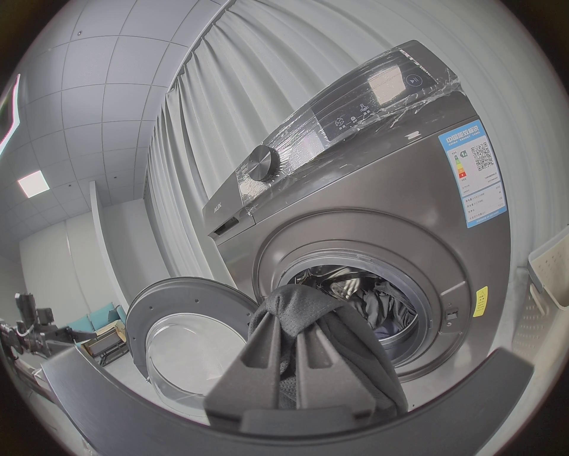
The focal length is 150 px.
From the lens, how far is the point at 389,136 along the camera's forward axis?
13.7 centimetres

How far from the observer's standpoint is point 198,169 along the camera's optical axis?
1209 mm

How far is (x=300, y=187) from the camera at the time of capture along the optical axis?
0.22m

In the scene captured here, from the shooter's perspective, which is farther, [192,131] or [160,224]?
[160,224]

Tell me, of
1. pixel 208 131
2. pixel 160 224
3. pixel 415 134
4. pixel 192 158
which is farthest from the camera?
pixel 160 224

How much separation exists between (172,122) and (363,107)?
203.5 centimetres

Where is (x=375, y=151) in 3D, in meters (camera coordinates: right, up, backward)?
(0.105, 0.088, -0.152)

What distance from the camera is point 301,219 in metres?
0.25

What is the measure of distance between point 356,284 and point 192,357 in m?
0.56

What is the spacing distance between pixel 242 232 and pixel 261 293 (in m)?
0.18

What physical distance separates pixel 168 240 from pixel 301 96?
91.53 inches

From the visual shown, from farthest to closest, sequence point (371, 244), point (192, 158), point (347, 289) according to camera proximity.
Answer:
point (192, 158) → point (347, 289) → point (371, 244)

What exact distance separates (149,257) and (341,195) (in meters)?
4.41

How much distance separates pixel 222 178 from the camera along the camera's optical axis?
1.05 m

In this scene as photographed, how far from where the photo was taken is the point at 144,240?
2997 millimetres

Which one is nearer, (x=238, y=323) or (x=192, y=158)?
(x=238, y=323)

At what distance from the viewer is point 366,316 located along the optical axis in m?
0.37

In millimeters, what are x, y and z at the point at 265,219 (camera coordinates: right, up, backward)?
(-37, 13, -282)

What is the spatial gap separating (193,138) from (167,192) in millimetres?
772

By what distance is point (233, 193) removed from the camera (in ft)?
1.03

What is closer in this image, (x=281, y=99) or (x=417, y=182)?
(x=417, y=182)

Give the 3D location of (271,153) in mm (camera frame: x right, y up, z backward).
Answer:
(-22, 111, -219)

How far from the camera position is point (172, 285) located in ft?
1.00
